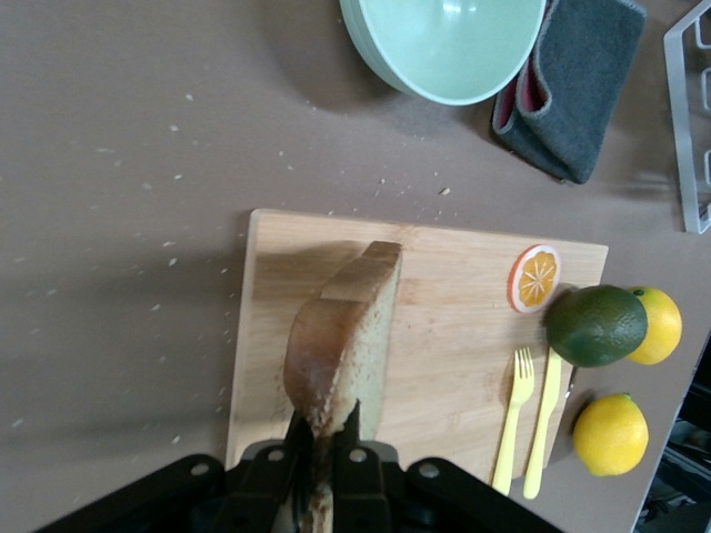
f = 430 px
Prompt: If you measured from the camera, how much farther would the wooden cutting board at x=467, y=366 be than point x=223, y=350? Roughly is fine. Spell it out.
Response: eight centimetres

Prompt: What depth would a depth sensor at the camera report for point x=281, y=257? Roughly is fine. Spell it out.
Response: twenty-four centimetres

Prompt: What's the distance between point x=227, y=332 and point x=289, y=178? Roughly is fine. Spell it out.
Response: ten centimetres

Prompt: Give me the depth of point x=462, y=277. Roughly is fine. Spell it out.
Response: thirty-one centimetres

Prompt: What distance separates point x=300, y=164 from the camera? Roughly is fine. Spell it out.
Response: twenty-five centimetres

